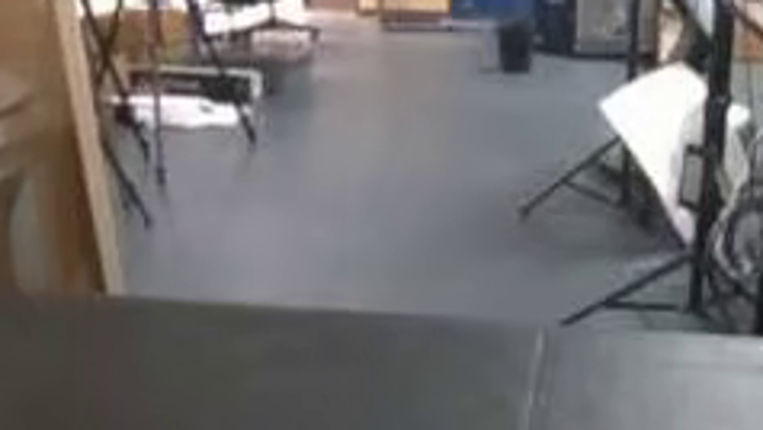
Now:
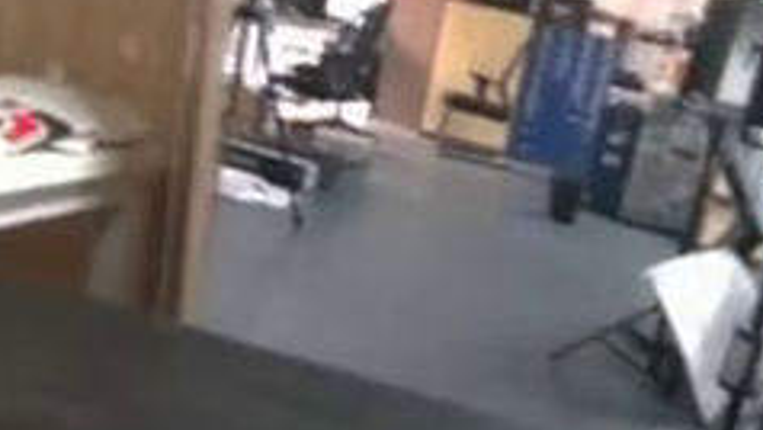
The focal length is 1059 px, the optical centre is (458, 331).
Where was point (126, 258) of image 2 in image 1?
[42, 226]
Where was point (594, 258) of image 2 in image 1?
[552, 101]
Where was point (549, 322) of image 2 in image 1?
[519, 177]
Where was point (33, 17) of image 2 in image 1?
out of view
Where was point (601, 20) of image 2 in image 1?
out of view
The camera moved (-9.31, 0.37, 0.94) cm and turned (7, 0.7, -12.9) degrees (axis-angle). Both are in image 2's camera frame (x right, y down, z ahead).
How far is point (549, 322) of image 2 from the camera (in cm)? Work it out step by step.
Match in image 1: (519, 177)
Lens distortion: small
Without the rotation = (519, 177) rotated by (-7, -0.7, 12.9) degrees = (524, 322)
Disparity in x = 524 − 549 = -25 px
Pixels from centre = 524 − 458 = 66 px
Depth = (focal length × move right − pixels from centre × move ahead) / disparity = (1059 × (-9.31) − 66 × 0.94) / (-25) = (-9859.29 − 62.04) / (-25) = -9921.33 / (-25) = 396.9 cm
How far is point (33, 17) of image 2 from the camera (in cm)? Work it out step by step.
Match in image 1: out of view, so can't triangulate
Depth by eye ≈ 145.2 cm
